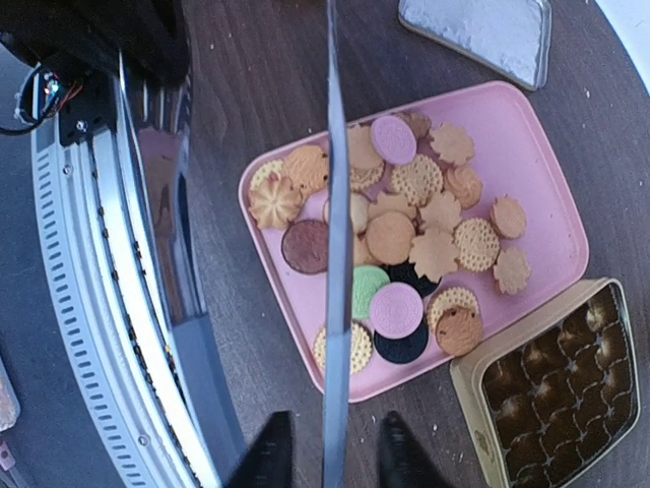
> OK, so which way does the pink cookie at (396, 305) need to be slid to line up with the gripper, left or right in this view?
left
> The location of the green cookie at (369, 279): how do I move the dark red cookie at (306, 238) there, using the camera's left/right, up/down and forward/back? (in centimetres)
4.9 centimetres to the right / 3.2 centimetres down / 0.1 centimetres back
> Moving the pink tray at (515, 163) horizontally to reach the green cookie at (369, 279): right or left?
left
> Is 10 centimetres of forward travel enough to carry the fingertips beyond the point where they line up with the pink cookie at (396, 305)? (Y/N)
N
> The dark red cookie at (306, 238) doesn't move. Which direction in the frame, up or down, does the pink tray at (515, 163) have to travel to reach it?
down
